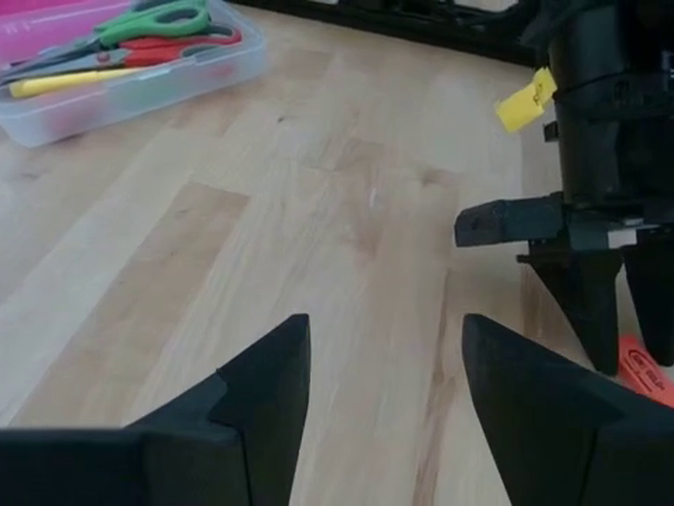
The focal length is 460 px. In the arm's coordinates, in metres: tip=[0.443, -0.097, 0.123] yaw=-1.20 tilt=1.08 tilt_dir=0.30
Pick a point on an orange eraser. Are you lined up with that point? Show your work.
Orange eraser: at (642, 374)
Where the gripper would land if lowered vertically: (335, 486)
Gap right in the picture ≈ 0.167 m
Gap up in the picture ≈ 0.057 m
Picture right, in the arm's axes = (cos(yaw), sin(yaw)) = (cos(-1.20), sin(-1.20)) = (0.362, -0.932)
Picture up, in the arm's axes = (-sin(yaw), cos(yaw)) = (0.932, 0.362)
Move = gap right × picture right + gap up × picture up = 0.167 × (0.362, -0.932) + 0.057 × (0.932, 0.362) = (0.114, -0.135) m
New position = tip + move = (0.443, -0.097) + (0.114, -0.135) = (0.557, -0.232) m
Distance to move = √(0.114² + (-0.135)²) = 0.177 m
Lined up (within 0.02 m)? 0.177 ≥ 0.02, so no
